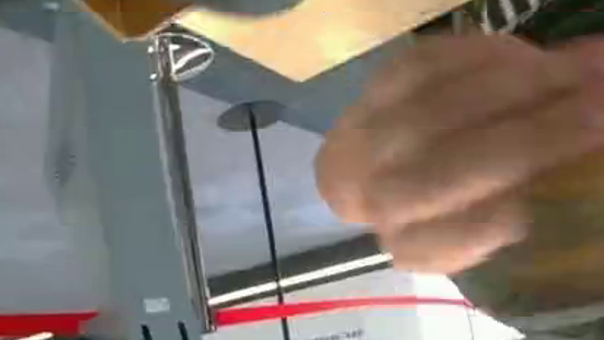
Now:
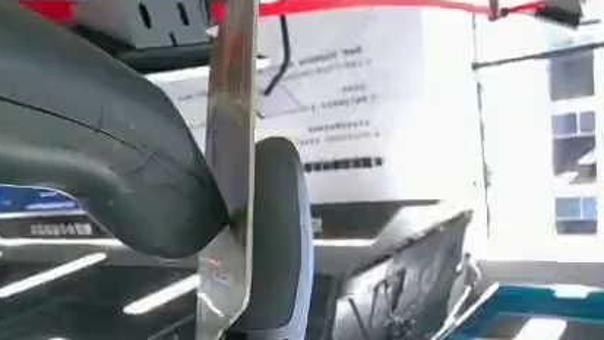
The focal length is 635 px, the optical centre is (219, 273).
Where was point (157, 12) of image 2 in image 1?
[158, 331]
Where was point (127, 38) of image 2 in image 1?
out of view
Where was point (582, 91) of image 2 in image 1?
out of view
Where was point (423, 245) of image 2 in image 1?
out of view
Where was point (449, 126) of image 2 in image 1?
out of view
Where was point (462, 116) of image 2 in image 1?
out of view
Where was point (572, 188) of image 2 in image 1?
out of view
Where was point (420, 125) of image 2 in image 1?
out of view
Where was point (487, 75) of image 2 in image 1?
out of view
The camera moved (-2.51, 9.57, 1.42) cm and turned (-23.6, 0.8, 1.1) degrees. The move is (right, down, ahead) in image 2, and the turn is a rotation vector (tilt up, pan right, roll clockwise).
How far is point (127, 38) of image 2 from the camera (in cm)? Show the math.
Same point in image 1: out of view, so can't triangulate
Depth by eye ≈ 118.6 cm
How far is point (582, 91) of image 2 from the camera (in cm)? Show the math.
Same point in image 1: out of view, so can't triangulate
Depth by eye ≈ 523.4 cm
